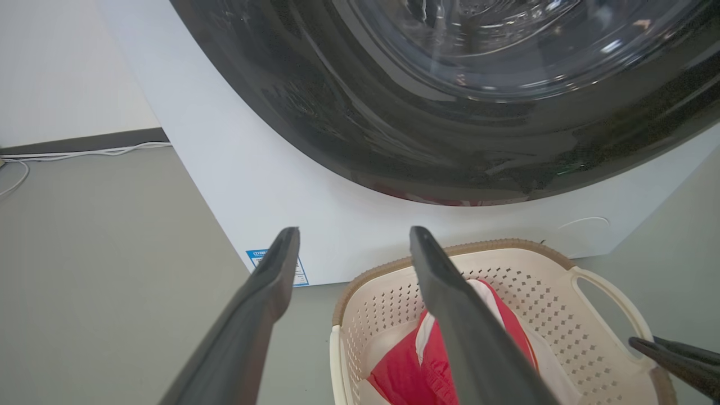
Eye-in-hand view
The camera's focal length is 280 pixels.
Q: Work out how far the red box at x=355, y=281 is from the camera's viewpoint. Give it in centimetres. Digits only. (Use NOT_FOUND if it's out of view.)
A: NOT_FOUND
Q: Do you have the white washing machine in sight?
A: Yes.
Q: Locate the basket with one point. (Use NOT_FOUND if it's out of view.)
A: x=505, y=264
